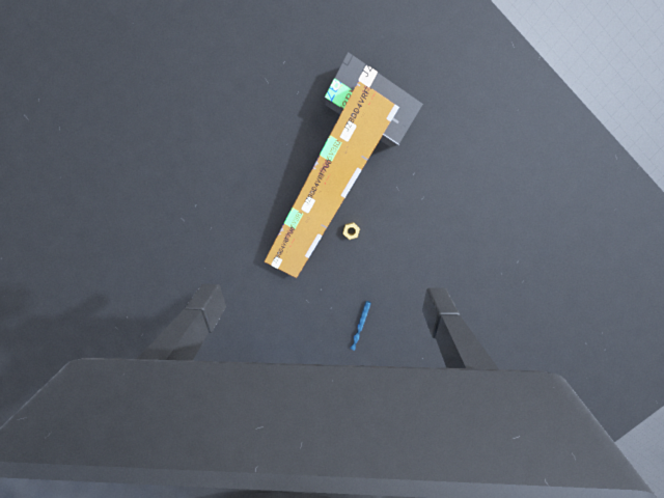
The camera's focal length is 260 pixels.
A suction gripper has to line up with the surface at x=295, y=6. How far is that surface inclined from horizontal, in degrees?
0
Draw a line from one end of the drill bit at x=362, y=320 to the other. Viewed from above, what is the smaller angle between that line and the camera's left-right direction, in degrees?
75
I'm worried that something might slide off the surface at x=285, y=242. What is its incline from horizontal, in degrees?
10
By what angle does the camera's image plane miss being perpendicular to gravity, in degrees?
16
